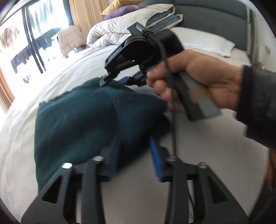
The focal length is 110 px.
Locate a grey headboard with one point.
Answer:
(215,17)

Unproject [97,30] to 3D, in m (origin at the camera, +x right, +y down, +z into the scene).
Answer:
(-0.453, -0.981, 0.937)

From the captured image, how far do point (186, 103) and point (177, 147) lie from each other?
0.071m

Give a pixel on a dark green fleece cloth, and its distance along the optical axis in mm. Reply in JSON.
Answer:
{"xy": [82, 117], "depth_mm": 129}

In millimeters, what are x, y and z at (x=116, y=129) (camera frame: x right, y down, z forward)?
(-24, 24, 136)

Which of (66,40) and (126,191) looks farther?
(66,40)

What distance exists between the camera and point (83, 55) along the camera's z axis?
0.905 m

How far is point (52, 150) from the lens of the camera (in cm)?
11.0

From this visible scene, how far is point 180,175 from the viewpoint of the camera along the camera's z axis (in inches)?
2.07

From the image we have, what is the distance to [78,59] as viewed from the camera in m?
0.821

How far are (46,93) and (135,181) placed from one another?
22.93 inches

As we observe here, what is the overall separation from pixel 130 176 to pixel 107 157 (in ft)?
0.240

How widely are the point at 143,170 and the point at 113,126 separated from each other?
7.5 cm

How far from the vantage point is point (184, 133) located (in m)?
0.157

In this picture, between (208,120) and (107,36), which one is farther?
(107,36)

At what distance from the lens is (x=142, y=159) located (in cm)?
14.1

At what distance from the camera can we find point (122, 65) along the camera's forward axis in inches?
6.07

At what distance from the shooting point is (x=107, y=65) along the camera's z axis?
0.154m

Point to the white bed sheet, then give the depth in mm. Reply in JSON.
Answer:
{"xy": [215, 163], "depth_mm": 111}

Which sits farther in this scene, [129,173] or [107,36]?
[107,36]
